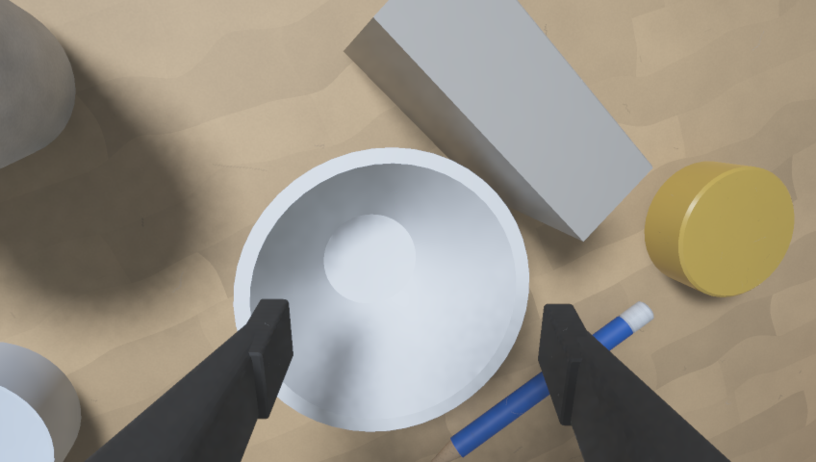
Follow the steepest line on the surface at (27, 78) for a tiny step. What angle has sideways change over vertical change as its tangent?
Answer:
about 7°
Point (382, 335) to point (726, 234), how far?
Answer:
about 0.151 m
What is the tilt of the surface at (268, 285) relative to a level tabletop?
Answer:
about 61°
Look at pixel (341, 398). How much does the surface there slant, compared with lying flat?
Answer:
about 61°
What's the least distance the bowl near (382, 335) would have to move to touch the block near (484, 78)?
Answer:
about 0.004 m
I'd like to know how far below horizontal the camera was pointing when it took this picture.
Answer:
about 72°
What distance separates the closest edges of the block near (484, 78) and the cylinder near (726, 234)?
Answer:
about 0.065 m
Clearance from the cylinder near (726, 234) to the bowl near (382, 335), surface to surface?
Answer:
about 0.084 m
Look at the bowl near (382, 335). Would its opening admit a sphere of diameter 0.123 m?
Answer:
no
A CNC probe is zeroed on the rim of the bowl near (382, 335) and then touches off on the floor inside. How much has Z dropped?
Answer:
about 0.044 m
